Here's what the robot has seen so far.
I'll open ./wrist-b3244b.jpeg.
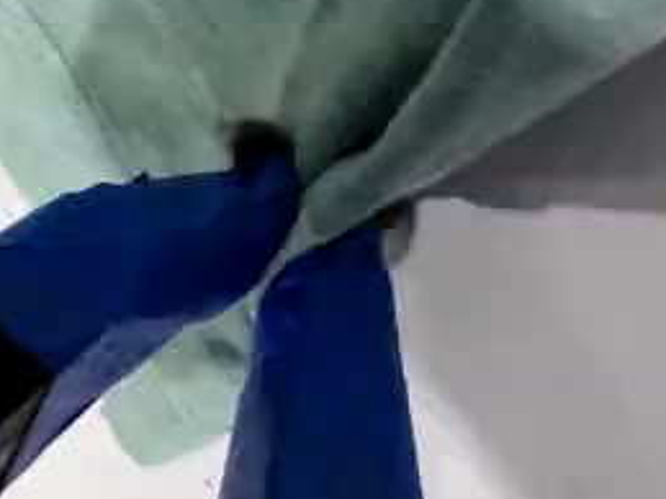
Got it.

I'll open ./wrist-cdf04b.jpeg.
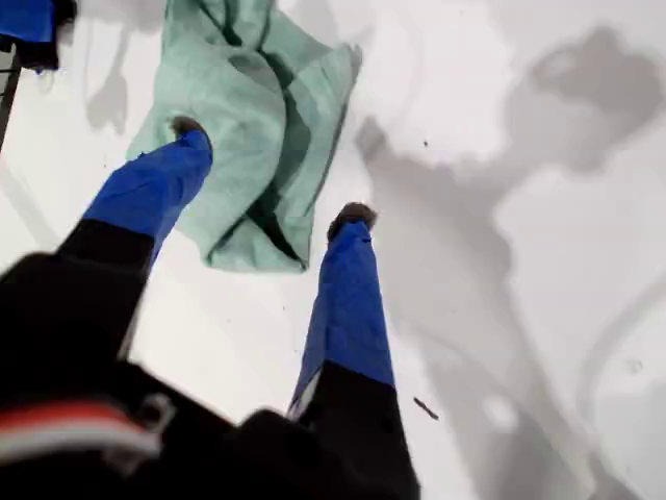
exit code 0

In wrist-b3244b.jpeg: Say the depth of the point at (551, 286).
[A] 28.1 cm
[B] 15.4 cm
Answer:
B
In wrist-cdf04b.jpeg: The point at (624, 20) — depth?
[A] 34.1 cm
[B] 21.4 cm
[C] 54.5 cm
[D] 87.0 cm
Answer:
B
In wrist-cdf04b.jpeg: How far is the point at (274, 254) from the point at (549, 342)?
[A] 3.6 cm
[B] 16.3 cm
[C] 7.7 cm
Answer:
B
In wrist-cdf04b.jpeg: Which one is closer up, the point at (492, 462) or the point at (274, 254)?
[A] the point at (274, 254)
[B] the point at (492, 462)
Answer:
B
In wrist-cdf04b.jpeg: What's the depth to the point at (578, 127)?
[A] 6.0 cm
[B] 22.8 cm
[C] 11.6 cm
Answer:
B
